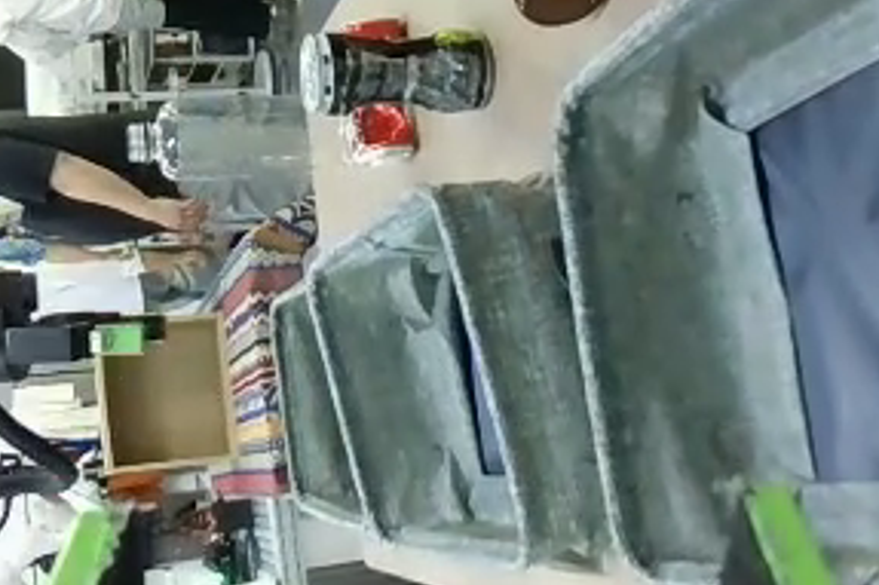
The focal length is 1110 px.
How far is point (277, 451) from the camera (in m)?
2.335
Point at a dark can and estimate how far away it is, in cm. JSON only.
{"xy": [408, 71], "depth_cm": 76.0}
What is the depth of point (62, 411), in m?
5.499
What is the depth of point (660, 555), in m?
0.451
